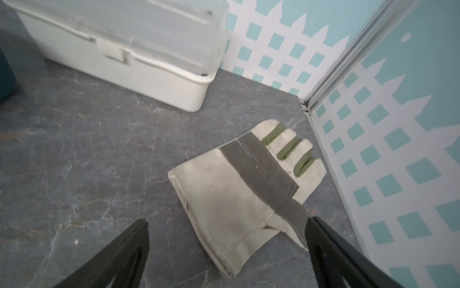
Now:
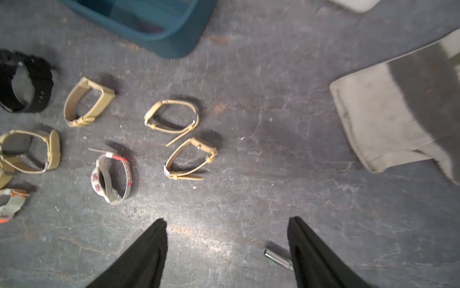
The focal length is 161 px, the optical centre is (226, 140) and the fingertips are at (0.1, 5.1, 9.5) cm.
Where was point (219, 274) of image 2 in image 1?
out of view
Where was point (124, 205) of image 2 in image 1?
out of view
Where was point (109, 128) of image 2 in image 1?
out of view
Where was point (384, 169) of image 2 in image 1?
[241, 266]
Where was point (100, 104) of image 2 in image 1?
out of view
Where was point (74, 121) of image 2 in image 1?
out of view
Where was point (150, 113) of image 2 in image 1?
out of view
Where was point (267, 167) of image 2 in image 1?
out of view
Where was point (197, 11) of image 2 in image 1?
out of view
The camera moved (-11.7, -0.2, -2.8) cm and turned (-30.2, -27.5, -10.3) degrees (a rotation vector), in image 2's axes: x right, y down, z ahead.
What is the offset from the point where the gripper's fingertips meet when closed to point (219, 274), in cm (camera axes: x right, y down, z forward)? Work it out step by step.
In image 1: out of view, so can't triangulate
Depth: about 21.7 cm
Right of the camera: about -1.0 cm
Down from the camera: about 16.9 cm
From the fingertips = (right, down, depth) - fingertips = (-1.0, 16.9, 21.7) - (0.1, 5.1, 9.5) = (-1.1, 11.8, 12.2) cm
Between the fingers? no
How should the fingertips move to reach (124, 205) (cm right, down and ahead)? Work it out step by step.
In image 1: out of view, so can't triangulate
Depth: about 23.3 cm
Right of the camera: about -14.7 cm
Down from the camera: about 8.7 cm
From the fingertips = (right, down, depth) - fingertips = (-14.7, 8.7, 23.3) - (0.1, 5.1, 9.5) = (-14.8, 3.6, 13.8) cm
Between the fingers? no
